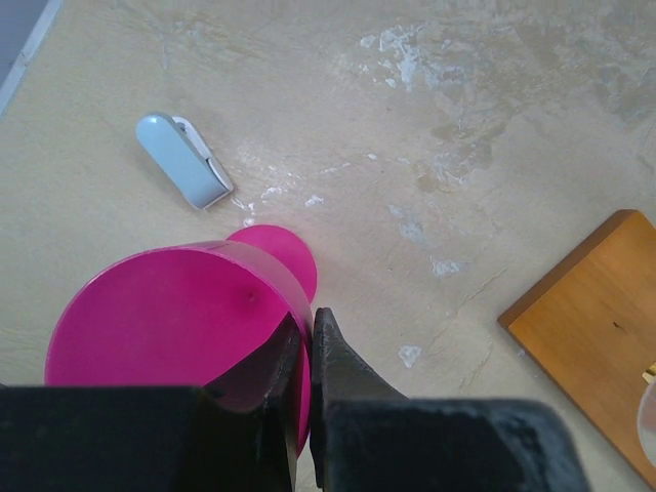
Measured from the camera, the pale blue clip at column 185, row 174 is 9.7 inches away.
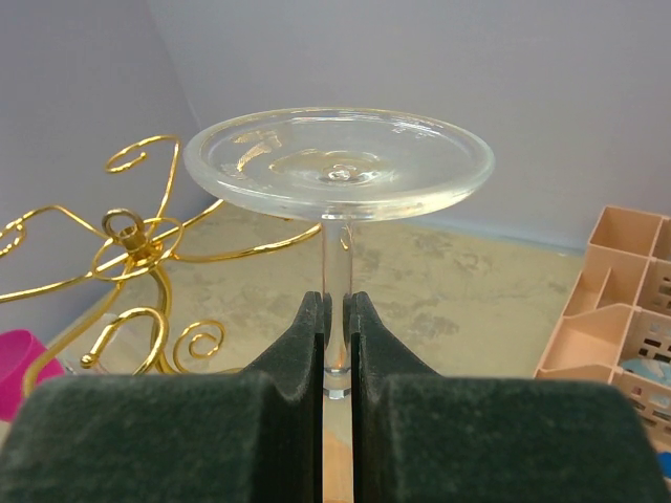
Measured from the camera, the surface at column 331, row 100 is 26.7 inches away.
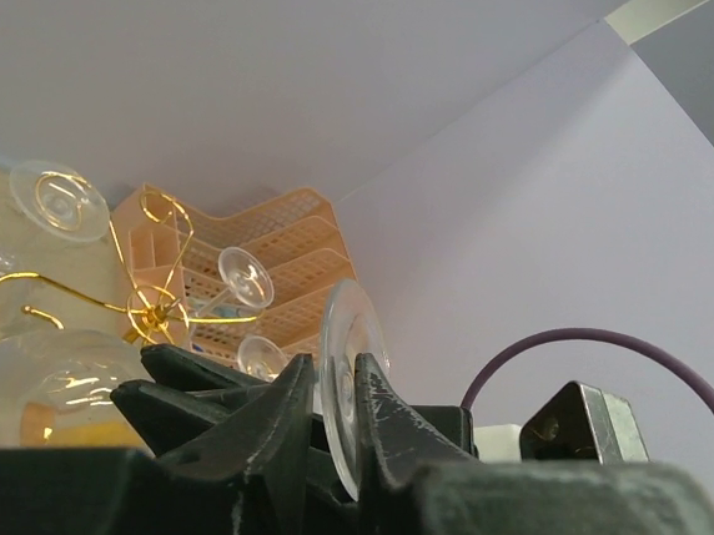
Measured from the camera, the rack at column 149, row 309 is 15.3 inches away.
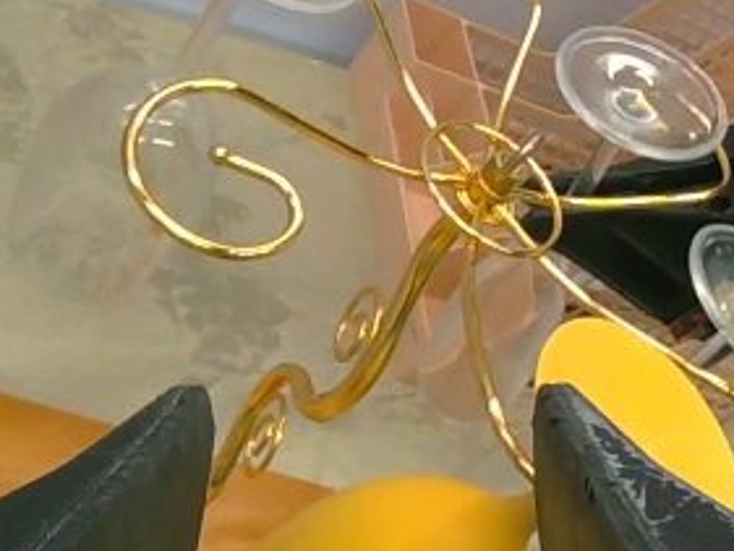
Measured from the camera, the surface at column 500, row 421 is 10.0 inches away.
